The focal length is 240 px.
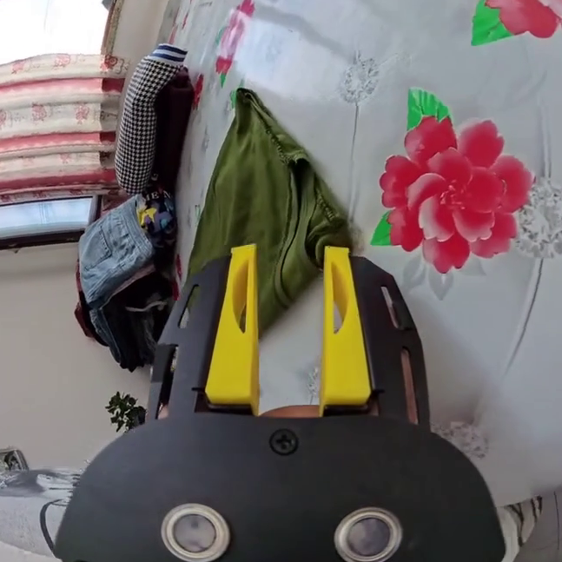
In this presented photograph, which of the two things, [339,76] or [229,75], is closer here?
[339,76]

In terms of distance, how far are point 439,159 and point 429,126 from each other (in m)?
0.021

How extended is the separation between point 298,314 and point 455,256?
0.153 meters

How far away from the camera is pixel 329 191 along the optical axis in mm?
181

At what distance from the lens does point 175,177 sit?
2.189 ft

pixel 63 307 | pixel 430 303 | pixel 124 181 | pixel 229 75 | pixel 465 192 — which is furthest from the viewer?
pixel 63 307

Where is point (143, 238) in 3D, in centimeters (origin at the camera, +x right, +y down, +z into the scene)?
(-48.3, -14.0, 76.7)

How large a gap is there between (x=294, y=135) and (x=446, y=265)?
0.175 m

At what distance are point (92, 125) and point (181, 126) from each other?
4.724ft

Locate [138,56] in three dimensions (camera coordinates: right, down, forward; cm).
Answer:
(-96.3, -147.1, 100.2)

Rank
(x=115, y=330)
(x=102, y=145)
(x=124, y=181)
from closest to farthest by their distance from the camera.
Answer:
(x=124, y=181)
(x=115, y=330)
(x=102, y=145)

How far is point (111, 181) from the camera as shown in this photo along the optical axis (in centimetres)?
156.1

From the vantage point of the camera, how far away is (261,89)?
0.235 metres

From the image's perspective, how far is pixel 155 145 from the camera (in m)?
0.553

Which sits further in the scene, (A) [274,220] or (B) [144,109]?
(B) [144,109]

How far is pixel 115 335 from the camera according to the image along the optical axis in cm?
102.8

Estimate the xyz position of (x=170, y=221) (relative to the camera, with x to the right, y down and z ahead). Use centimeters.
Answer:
(-33.6, -17.3, 67.9)

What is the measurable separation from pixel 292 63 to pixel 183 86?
453mm

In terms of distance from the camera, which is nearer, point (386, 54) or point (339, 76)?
point (386, 54)

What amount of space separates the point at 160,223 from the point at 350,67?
0.664 meters

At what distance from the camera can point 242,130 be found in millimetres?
261

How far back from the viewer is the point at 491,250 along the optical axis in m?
0.096

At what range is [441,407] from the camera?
12.6cm
